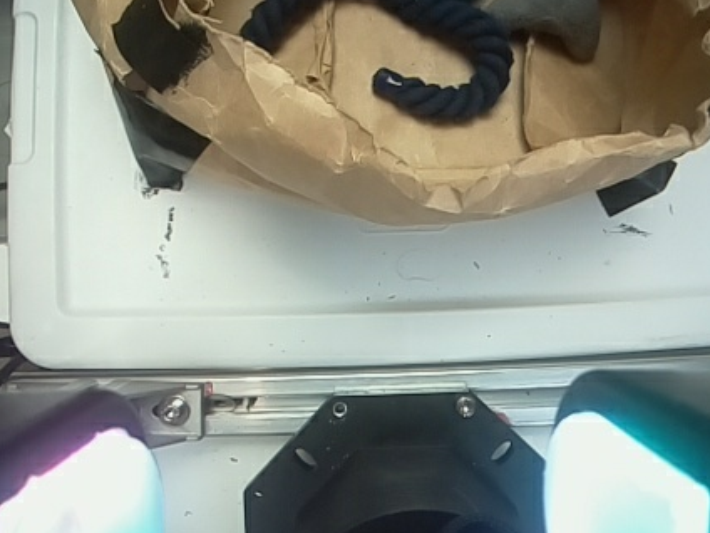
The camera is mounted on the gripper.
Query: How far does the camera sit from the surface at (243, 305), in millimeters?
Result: 279 mm
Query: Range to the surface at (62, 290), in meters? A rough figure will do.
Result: 0.28 m
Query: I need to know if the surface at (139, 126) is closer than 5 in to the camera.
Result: no
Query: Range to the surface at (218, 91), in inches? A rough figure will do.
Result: 7 in
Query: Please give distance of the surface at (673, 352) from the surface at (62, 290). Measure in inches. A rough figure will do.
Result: 12 in
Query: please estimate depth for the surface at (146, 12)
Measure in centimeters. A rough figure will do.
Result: 15 cm
